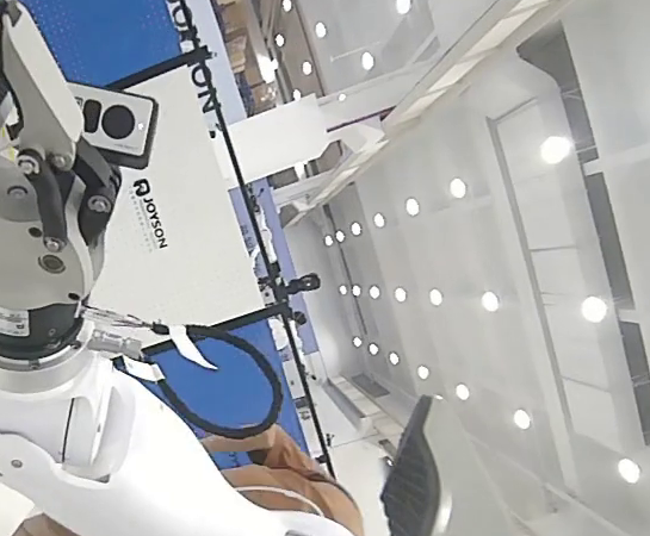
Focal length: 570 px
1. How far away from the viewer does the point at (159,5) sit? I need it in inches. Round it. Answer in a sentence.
The range from the camera to the point at (159,5) is 124 in.
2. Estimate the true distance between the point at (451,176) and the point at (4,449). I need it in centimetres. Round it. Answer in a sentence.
The distance separating the point at (451,176) and the point at (4,449) is roughly 614 cm.
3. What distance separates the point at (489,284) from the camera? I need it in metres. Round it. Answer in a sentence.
The distance from the camera to the point at (489,284) is 6.24 m.
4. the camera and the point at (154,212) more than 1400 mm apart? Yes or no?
yes
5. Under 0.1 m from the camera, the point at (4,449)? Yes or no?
no
